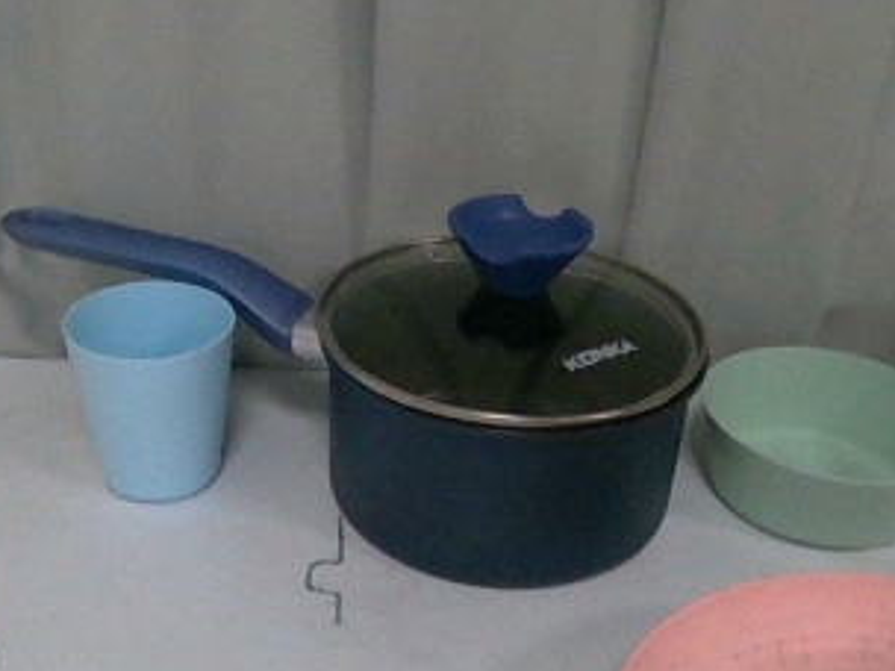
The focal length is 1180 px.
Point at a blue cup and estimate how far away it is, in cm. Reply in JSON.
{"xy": [139, 325], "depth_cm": 55.7}
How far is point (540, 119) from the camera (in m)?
0.552
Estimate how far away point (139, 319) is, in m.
0.556
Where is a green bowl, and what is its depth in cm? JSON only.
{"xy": [825, 445], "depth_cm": 59.3}
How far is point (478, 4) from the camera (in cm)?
51.8
